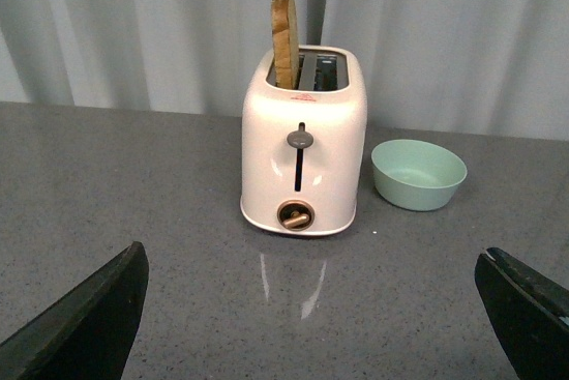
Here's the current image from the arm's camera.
how far ahead of the gripper tips is the white toaster at (x=303, y=135) along its axis
Answer in centimetres. Write numbers in words. Twenty-six centimetres.
